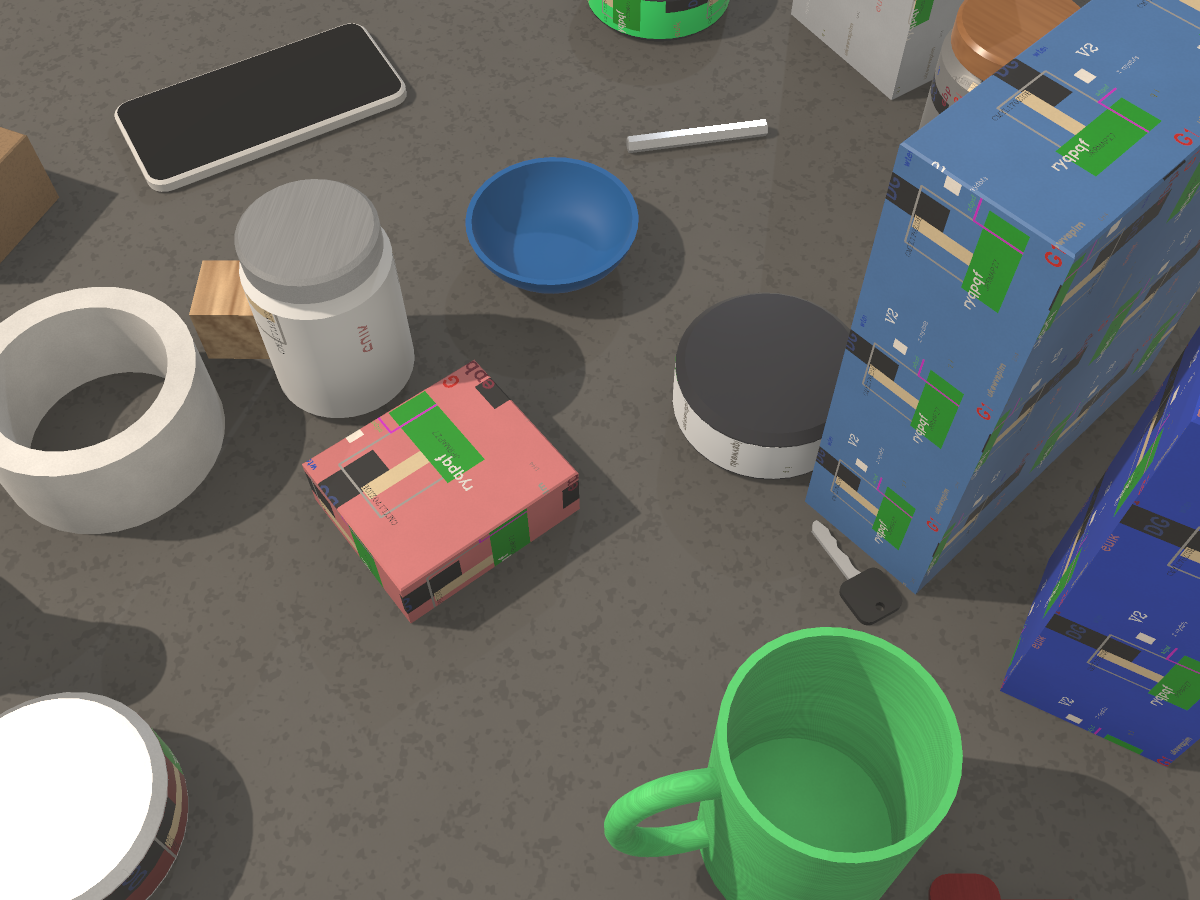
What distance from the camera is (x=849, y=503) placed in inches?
20.18

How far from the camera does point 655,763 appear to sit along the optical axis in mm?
478

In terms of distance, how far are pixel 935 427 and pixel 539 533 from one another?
179 mm

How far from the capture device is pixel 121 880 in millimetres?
425

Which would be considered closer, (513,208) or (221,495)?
(221,495)

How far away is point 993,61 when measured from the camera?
1.778ft

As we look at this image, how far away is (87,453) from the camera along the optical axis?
50.0 cm

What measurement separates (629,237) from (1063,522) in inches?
9.37

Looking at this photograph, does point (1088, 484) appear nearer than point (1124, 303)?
No

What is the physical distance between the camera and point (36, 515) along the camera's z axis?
53.1 cm

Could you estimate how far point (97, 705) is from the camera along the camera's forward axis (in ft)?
1.494

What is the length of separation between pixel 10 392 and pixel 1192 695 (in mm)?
493

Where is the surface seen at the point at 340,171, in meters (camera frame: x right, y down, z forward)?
(-0.138, -0.149, 0.654)

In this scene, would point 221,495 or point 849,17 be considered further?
point 849,17

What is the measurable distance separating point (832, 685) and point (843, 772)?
0.059m

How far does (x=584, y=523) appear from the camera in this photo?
21.12 inches

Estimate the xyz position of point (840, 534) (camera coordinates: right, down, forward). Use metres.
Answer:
(0.104, 0.037, 0.533)
